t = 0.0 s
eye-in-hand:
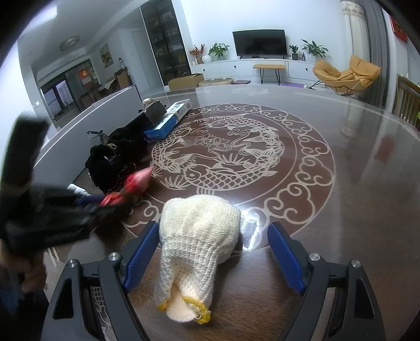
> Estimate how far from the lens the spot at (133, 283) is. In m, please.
I'd say 0.062 m.
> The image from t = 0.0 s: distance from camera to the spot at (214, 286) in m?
Estimated at 0.107 m.
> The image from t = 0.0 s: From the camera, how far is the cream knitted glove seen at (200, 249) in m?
0.099 m, roughly.
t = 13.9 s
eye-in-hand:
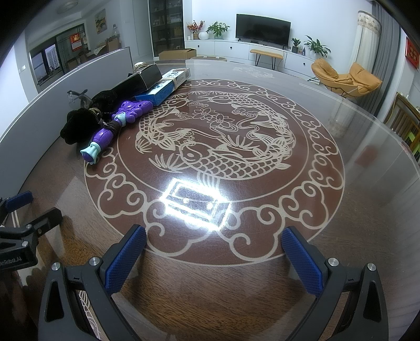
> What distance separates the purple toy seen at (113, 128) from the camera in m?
Estimated at 0.173 m.
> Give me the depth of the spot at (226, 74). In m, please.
Its depth is about 0.324 m.
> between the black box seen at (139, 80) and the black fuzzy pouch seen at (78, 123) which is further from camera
I'd go with the black box.
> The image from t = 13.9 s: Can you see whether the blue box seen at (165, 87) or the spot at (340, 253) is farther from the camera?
It would be the blue box seen at (165, 87).
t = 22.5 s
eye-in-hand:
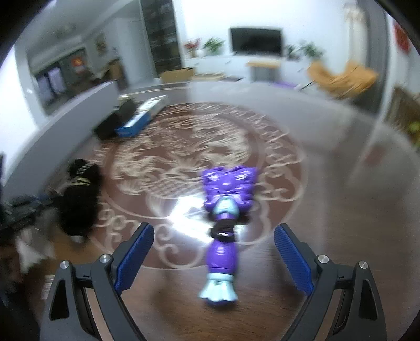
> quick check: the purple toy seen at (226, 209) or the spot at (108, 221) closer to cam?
That would be the purple toy seen at (226, 209).
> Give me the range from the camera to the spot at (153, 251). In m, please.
Roughly 0.130 m.
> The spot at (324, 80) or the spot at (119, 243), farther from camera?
It would be the spot at (324, 80).
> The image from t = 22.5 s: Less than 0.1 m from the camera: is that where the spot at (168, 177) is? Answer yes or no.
No
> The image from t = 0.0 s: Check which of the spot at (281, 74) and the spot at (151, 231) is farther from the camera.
The spot at (281, 74) lies farther out.
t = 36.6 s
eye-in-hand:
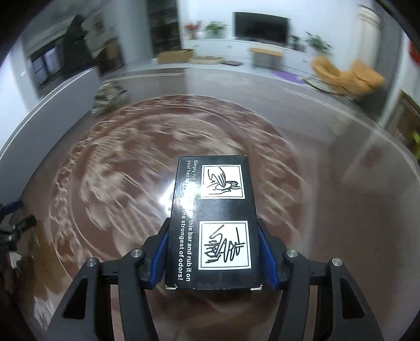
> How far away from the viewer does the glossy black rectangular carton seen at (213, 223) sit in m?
0.106 m or so.
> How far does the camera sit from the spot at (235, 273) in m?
Depth: 0.082 m.
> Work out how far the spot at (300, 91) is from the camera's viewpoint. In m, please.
It's roughly 0.353 m from the lens.
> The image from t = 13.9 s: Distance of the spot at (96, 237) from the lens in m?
It's roughly 0.107 m from the lens.
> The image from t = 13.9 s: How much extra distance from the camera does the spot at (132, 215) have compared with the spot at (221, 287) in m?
Roughly 0.031 m farther from the camera.
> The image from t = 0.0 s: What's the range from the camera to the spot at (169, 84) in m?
Roughly 2.638 m from the viewpoint.
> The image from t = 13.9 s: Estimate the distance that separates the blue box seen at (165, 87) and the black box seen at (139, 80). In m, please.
Roughly 0.049 m.
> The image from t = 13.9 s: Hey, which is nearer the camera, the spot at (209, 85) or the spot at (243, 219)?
Closer: the spot at (243, 219)
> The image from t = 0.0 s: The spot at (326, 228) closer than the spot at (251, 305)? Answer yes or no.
No
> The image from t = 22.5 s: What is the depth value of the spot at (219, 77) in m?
The camera is 2.217 m from the spot at (219, 77).
